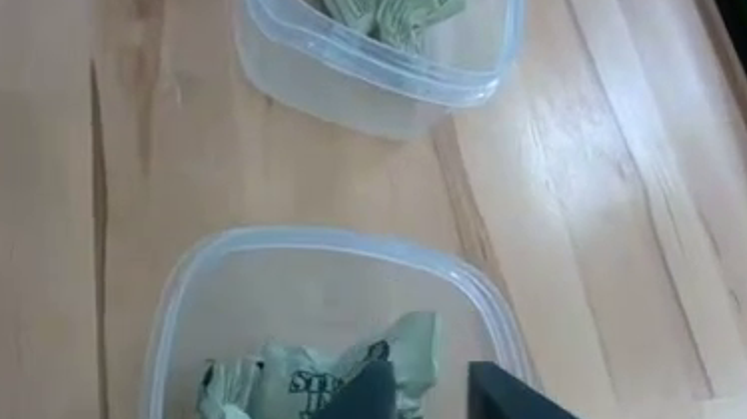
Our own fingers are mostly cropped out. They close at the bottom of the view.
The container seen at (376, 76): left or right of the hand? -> From what I can see, left.
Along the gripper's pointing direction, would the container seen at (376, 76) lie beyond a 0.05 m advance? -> Yep.
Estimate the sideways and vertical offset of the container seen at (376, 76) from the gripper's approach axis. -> It's 0.013 m left and 0.046 m up in the gripper's frame.
